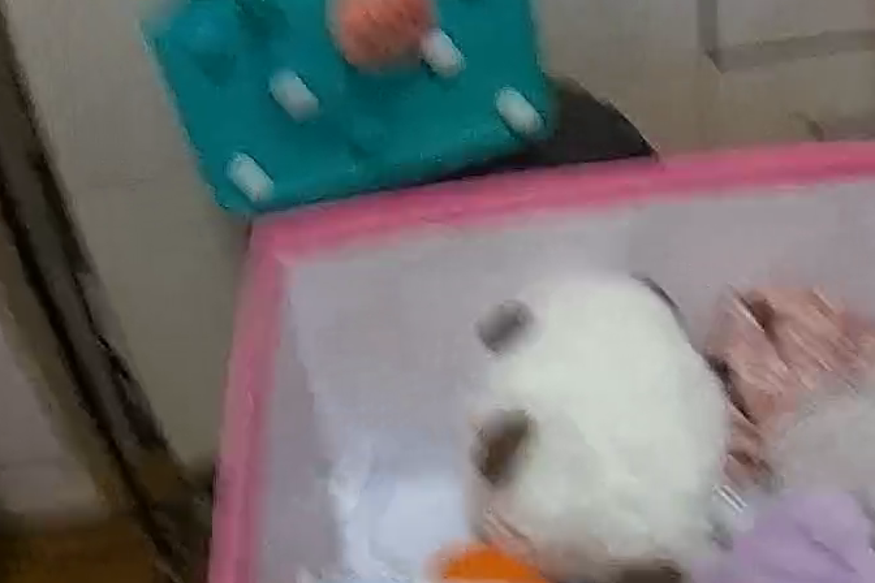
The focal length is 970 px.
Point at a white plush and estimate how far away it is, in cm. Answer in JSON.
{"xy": [607, 487], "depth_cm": 23.7}
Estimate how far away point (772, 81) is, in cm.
104.8
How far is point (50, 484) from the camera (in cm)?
124.3
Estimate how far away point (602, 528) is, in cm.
23.8
